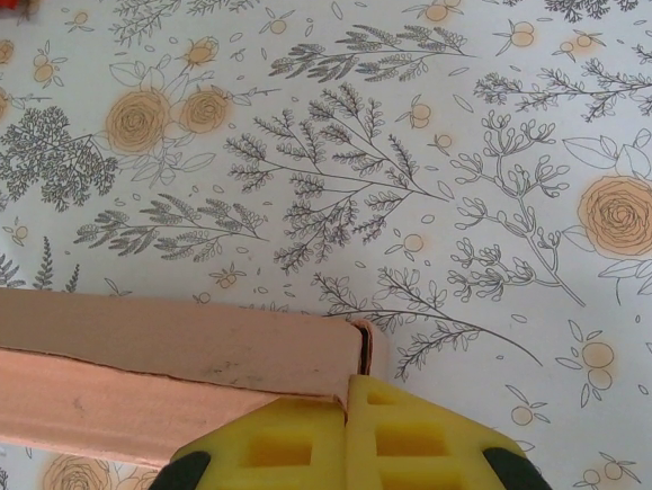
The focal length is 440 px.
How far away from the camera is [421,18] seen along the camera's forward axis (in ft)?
0.78

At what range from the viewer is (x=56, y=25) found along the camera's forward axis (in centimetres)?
28.2

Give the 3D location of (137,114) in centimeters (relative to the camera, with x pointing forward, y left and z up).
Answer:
(25.7, 11.0, 7.6)

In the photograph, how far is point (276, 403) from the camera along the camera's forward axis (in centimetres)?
8.0

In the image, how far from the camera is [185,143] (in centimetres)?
24.7

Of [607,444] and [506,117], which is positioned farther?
[506,117]

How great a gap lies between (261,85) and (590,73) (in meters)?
0.17

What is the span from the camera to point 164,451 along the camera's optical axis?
107 millimetres

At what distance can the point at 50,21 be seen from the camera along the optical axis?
284 millimetres

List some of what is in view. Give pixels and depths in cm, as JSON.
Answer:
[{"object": "box", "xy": [145, 361], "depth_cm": 10.4}]

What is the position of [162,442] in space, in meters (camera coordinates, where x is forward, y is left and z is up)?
(0.107, 0.039, -0.047)

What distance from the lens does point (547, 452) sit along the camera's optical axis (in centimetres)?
18.5

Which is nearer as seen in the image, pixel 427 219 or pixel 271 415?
pixel 271 415

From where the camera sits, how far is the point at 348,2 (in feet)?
0.81

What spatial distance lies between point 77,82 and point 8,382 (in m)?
0.22

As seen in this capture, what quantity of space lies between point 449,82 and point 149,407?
0.20 metres

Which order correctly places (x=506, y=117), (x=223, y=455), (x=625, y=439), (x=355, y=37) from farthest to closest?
1. (x=355, y=37)
2. (x=506, y=117)
3. (x=625, y=439)
4. (x=223, y=455)

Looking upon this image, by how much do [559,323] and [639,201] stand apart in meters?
0.07
